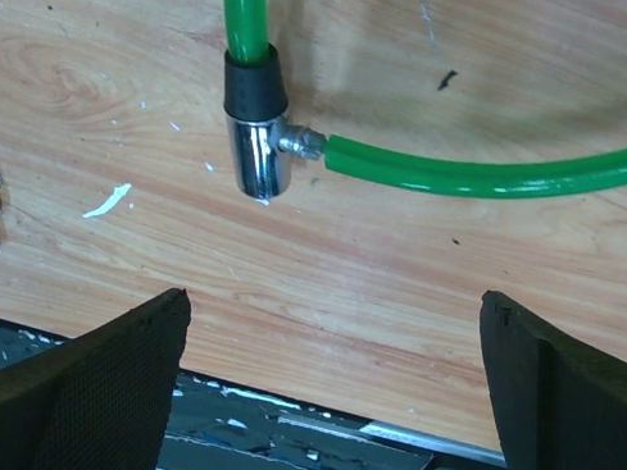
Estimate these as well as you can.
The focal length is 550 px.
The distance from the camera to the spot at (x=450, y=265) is 0.246 metres.
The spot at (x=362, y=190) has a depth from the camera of 0.228 metres.
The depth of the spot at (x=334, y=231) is 0.244 metres.
